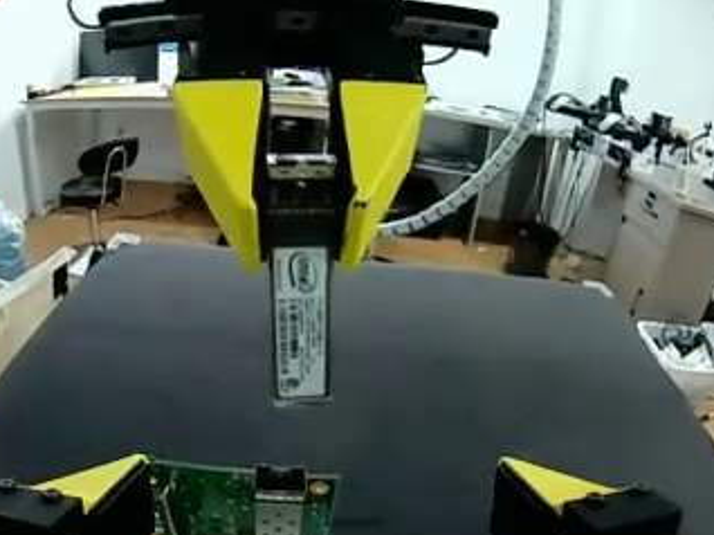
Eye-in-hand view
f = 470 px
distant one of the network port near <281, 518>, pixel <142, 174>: Pixel <142, 174>.
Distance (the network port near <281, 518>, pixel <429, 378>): 29.8 cm.
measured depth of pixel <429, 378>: 41.8 cm.
